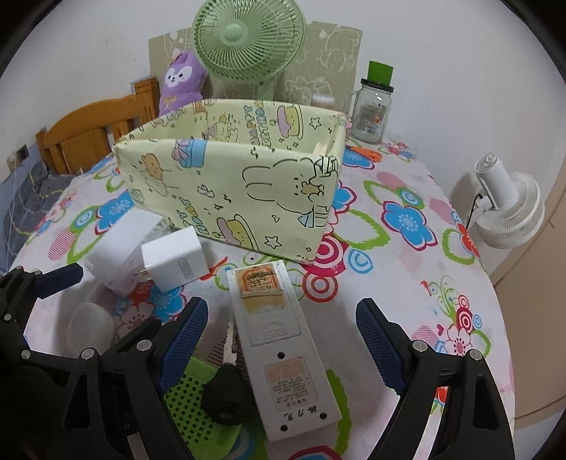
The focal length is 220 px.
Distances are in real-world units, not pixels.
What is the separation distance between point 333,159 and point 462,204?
82.6 centimetres

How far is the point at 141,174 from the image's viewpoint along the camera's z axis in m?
0.157

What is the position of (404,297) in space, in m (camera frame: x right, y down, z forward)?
(0.109, 0.049, 0.167)

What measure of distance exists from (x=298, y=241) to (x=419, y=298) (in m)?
0.124

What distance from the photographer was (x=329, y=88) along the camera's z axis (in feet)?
1.485

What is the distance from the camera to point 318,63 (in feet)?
1.331

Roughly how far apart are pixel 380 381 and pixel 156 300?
0.601 feet

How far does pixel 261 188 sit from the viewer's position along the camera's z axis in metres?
0.136

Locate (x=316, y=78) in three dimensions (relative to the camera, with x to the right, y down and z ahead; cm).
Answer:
(8.9, -42.1, 43.7)

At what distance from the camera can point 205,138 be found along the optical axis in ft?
0.881

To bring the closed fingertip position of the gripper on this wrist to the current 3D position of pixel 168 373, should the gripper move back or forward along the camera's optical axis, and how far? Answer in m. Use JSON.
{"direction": "back", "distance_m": 0.065}

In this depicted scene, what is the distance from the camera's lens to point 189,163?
0.442 feet

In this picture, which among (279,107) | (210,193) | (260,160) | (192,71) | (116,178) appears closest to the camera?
(260,160)

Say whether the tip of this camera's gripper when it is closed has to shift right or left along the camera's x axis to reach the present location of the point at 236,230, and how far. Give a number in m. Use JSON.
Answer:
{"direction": "left", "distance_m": 0.037}

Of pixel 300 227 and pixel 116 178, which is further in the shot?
pixel 116 178

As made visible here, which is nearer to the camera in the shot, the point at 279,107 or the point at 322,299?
the point at 322,299

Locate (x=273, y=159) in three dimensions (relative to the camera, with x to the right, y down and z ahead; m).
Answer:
(-0.005, -0.048, 0.120)

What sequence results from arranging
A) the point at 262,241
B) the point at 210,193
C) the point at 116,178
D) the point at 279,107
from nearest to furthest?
the point at 210,193, the point at 262,241, the point at 279,107, the point at 116,178

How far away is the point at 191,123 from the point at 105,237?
0.577 ft

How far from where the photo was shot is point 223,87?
1.552 feet

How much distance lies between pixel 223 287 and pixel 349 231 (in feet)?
0.445

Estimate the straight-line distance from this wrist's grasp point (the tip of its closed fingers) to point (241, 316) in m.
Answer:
0.029

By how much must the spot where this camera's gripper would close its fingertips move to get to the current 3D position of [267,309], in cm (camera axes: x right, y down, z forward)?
(-1.0, 0.6, 0.6)

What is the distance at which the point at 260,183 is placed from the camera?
0.438 ft

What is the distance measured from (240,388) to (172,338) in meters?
0.057

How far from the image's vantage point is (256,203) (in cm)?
14.7

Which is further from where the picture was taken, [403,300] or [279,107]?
[279,107]
